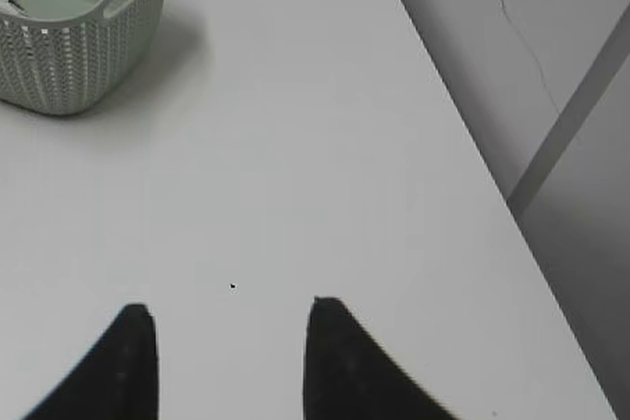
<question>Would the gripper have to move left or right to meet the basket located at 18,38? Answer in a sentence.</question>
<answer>Horizontally, the basket located at 18,38 is offset from the gripper to the left.</answer>
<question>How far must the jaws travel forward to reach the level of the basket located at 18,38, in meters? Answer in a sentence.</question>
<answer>Along where the gripper points, the separation between its tips and the basket located at 18,38 is 0.312 meters.</answer>
